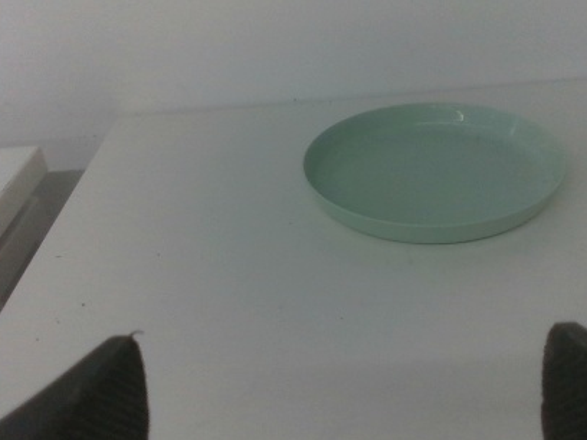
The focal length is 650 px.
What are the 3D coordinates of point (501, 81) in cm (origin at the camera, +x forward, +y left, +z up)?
(60.7, -19.7, 13.2)

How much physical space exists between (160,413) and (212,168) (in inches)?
9.67

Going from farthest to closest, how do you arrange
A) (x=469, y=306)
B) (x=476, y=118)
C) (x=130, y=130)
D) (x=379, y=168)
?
(x=130, y=130) > (x=476, y=118) > (x=379, y=168) > (x=469, y=306)

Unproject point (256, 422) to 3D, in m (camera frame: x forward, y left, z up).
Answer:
(0.302, 0.017, -0.093)

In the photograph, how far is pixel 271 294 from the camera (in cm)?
38.0

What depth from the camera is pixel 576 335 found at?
0.106 m

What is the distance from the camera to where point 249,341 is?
0.348 meters

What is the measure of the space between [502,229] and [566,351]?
0.307 metres

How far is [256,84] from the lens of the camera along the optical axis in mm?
618

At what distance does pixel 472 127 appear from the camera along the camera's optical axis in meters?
0.520

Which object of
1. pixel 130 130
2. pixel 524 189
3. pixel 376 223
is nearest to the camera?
pixel 376 223

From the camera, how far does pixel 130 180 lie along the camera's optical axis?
0.521m

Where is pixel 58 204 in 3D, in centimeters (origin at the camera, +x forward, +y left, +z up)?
(58.3, 20.5, 1.3)

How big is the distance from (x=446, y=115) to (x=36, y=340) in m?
0.347

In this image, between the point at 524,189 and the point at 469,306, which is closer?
the point at 469,306

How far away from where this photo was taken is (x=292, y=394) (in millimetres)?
314

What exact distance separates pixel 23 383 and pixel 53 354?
0.84 inches

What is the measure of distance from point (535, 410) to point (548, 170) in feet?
0.716

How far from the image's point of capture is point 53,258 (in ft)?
1.438

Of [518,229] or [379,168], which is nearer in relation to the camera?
[518,229]

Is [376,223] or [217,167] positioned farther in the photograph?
[217,167]

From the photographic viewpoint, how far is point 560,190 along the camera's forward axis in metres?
0.438

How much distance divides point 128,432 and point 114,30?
0.542 metres
